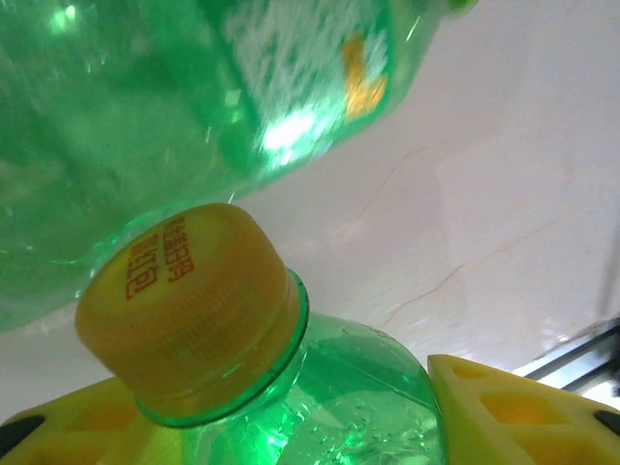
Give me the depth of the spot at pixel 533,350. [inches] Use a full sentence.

The spot at pixel 533,350 sits 9.0 inches from the camera.

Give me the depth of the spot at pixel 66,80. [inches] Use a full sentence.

The spot at pixel 66,80 sits 3.8 inches from the camera.

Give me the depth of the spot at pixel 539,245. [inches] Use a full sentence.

The spot at pixel 539,245 sits 7.9 inches from the camera.

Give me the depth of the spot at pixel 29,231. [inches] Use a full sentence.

The spot at pixel 29,231 sits 4.1 inches from the camera.

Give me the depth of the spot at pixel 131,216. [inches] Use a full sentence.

The spot at pixel 131,216 sits 4.4 inches from the camera.

